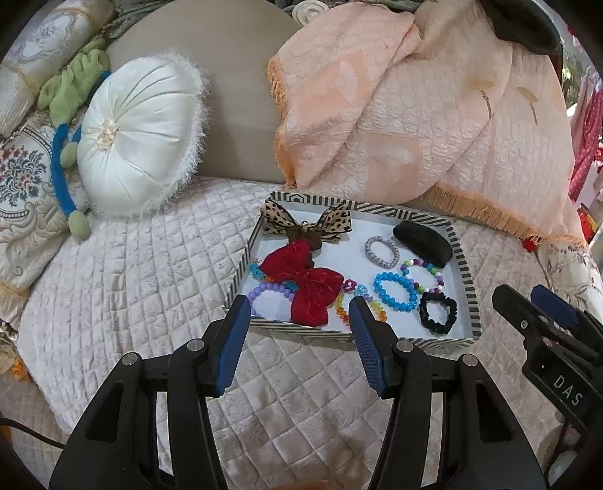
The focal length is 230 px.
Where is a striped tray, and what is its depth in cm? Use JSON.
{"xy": [472, 327], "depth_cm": 23.8}
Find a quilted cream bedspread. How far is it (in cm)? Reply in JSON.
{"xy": [300, 414], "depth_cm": 19.9}
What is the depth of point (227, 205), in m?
0.434
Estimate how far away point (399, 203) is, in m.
0.421
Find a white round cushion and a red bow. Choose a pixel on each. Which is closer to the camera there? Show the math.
White round cushion: at (145, 118), depth ≈ 31.3 cm
Red bow: at (319, 285), depth ≈ 28.2 cm
Depths: 28.2 < 31.3
Closer: red bow
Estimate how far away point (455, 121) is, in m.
0.293
